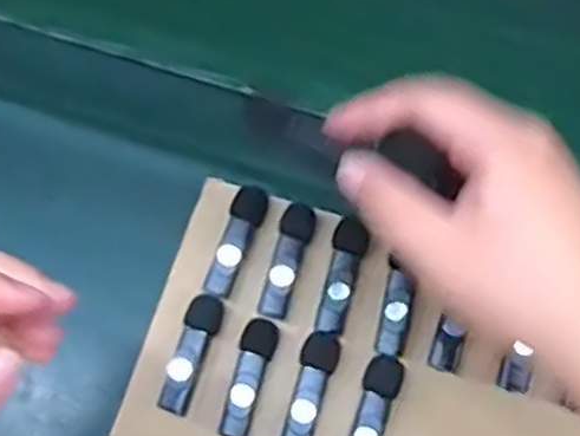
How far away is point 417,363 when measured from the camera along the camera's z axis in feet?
1.442

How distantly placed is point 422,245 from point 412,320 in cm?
15.3

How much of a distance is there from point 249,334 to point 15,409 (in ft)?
0.443

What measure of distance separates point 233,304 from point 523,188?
0.205 meters

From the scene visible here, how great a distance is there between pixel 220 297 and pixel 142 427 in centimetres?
8.1

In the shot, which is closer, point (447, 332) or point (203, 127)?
point (447, 332)

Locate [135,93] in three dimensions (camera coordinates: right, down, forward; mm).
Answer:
(-96, -77, 514)

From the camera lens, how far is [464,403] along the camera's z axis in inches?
17.95

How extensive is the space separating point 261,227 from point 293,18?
0.236 metres

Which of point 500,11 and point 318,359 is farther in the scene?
point 500,11

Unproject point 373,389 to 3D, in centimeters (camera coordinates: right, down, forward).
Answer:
(4.4, 8.9, 43.4)

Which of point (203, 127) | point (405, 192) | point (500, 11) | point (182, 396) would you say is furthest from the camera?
point (500, 11)

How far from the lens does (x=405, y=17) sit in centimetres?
61.5

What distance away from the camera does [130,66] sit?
1.693 ft

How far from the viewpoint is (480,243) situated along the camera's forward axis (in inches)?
11.30

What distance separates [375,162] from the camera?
0.323 meters

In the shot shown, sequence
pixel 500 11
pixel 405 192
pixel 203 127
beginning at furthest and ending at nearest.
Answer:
1. pixel 500 11
2. pixel 203 127
3. pixel 405 192

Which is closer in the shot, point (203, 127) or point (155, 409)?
point (155, 409)

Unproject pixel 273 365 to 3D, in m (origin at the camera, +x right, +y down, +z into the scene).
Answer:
(-0.009, 0.079, 0.439)

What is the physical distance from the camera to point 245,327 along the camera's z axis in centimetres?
44.4

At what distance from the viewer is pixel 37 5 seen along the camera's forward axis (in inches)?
24.72

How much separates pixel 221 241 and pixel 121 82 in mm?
131

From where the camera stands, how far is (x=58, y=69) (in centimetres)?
51.6
